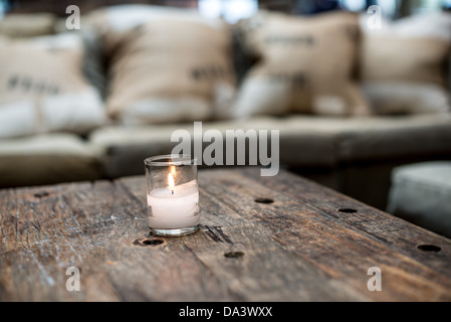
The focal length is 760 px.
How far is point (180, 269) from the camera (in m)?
0.56
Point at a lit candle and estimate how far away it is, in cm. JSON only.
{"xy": [174, 204], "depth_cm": 61.3}
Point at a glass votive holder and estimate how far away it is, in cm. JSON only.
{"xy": [172, 194], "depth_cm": 61.9}
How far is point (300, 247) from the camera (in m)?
0.59
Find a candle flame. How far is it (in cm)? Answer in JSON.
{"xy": [172, 179], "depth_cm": 62.2}
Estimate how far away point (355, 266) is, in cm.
55.8
